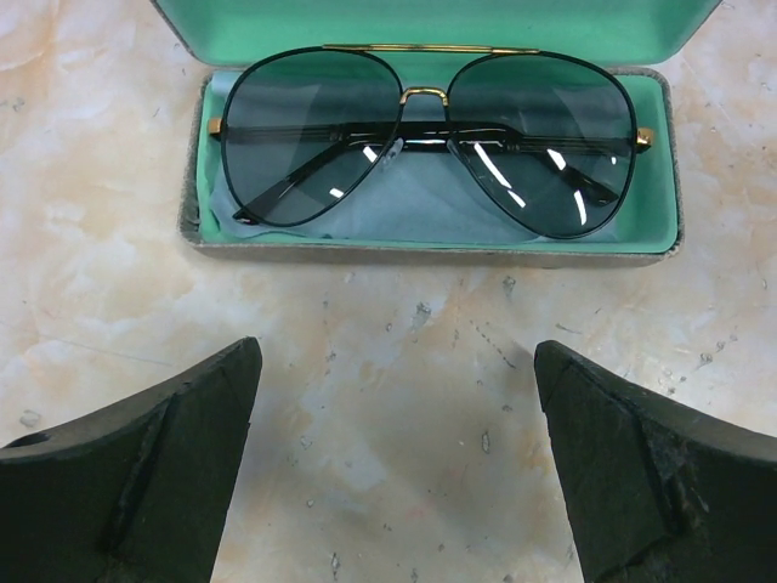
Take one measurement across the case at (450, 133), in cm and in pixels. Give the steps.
True size ≈ 16.1 cm
Edge pixels: (192, 133), (673, 133)
Size in the image = 673 - 192 = 481 px
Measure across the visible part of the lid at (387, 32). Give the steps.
True size ≈ 15.9 cm
Edge pixels: (176, 32), (693, 32)
Size in the image = 693 - 176 = 517 px
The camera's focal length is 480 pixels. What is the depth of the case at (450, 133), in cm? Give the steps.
Depth = focal length * true size / size in the image = 480 * 16.1 / 481 = 16.1 cm
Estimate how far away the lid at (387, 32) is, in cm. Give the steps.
Depth = focal length * true size / size in the image = 480 * 15.9 / 517 = 14.8 cm
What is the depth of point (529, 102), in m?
0.150
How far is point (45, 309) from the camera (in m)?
0.168
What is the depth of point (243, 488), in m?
0.153
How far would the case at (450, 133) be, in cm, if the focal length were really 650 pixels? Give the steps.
Depth = focal length * true size / size in the image = 650 * 16.1 / 481 = 21.8 cm
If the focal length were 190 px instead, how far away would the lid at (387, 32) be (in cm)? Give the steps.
Depth = focal length * true size / size in the image = 190 * 15.9 / 517 = 5.8 cm
